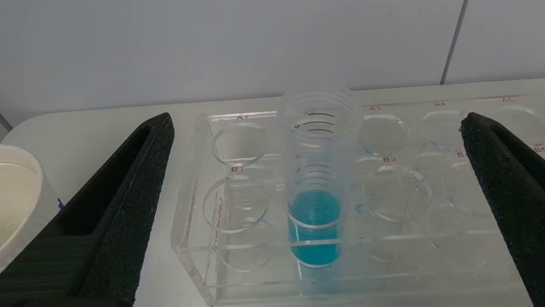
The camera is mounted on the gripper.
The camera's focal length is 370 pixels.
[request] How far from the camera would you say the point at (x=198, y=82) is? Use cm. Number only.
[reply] 32.6
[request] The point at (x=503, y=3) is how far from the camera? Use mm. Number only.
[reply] 267
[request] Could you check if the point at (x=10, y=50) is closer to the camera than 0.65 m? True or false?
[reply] True.
